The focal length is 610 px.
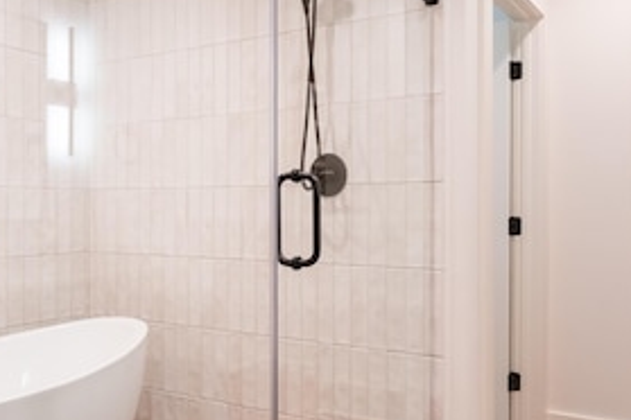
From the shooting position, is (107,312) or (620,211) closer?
(107,312)

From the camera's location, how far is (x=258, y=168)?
1975 mm

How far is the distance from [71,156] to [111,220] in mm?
248

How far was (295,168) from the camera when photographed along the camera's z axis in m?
1.81

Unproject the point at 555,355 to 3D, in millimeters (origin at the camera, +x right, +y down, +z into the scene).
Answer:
(1164, 703, 2843)

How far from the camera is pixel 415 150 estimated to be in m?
2.07

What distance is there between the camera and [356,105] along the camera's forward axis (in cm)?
201

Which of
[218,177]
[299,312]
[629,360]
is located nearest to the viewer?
[299,312]

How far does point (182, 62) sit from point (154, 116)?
0.66 ft

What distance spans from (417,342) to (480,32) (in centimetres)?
110

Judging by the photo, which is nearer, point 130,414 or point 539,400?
point 130,414

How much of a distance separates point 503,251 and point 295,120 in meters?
1.52

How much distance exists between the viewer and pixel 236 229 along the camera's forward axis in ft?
6.63

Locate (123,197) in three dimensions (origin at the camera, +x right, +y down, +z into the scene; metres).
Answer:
(-0.63, -0.04, 2.12)

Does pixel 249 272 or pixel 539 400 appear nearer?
pixel 249 272

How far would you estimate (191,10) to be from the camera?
2.09 m

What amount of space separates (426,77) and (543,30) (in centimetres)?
111

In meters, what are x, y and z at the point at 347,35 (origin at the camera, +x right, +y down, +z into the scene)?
(0.11, -0.56, 1.98)

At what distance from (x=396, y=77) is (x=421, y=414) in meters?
1.15

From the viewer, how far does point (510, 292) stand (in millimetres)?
2871

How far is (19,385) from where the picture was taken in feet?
7.23

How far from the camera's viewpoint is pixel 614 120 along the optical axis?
8.90 feet

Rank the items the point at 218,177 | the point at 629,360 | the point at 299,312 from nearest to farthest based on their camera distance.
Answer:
the point at 299,312, the point at 218,177, the point at 629,360
